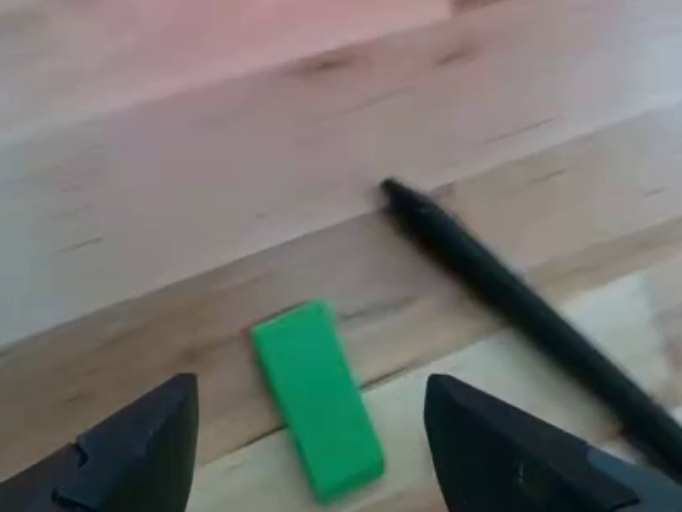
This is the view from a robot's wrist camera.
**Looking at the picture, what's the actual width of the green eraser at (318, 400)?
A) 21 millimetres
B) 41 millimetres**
A)

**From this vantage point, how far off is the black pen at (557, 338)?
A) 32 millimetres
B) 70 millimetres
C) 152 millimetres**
C)

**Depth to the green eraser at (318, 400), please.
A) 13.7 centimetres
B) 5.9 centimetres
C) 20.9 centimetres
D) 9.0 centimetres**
A)

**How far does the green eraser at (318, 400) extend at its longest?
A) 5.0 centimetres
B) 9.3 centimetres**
A)

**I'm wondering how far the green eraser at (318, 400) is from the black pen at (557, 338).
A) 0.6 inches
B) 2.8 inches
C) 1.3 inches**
B)

